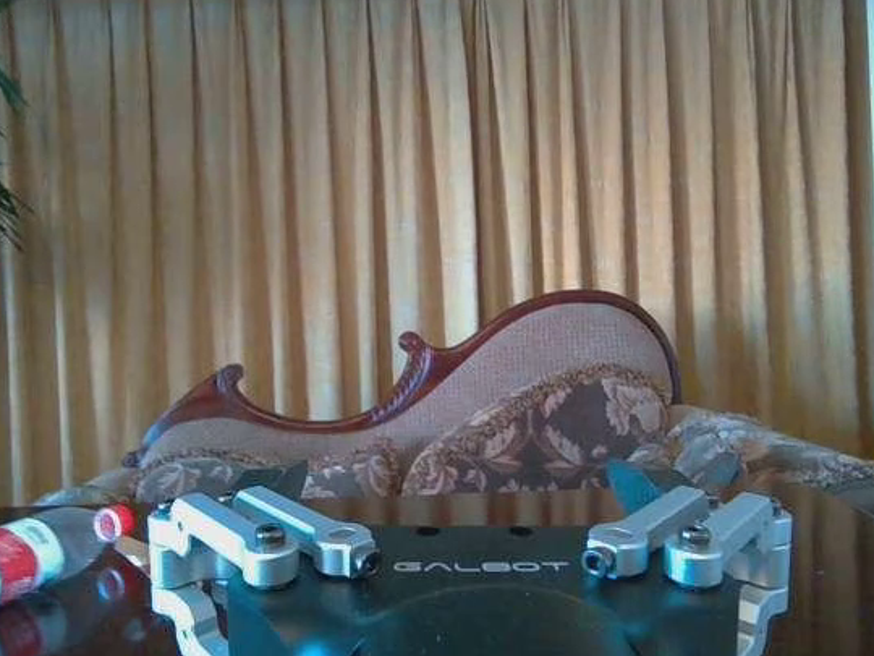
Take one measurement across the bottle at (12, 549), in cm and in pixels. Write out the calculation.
Physical size ≈ 5.8 cm
Edges: (2, 526), (30, 590)
Apparent size = sqrt((30 - 2)^2 + (590 - 526)^2) = 70 px
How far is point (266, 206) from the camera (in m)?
2.481
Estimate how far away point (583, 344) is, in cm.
187.4
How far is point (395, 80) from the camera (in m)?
2.470
